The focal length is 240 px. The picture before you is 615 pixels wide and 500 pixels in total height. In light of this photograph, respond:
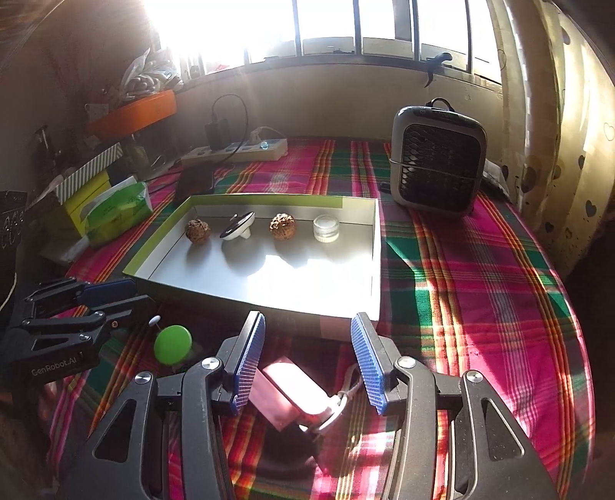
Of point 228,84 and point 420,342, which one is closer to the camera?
point 420,342

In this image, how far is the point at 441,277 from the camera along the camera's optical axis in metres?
0.199

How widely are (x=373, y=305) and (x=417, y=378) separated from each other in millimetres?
82

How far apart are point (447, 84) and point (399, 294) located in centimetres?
53.2

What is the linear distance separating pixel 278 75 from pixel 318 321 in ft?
1.882

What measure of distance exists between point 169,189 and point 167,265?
0.810 ft

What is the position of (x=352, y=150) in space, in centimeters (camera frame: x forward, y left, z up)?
(45.7, -9.9, 22.7)

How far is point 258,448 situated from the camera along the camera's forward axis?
11.4 cm

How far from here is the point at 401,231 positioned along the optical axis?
254 millimetres

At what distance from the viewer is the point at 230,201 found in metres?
0.282

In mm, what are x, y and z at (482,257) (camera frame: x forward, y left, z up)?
(214, -201, 0)

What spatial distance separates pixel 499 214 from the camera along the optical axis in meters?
0.271

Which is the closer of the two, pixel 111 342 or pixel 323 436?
pixel 323 436

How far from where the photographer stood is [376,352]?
0.084 m

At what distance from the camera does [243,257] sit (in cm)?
24.1

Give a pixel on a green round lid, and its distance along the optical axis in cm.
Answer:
(173, 344), 14.2 cm

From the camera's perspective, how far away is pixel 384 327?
0.563 feet

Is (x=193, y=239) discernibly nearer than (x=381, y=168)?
Yes
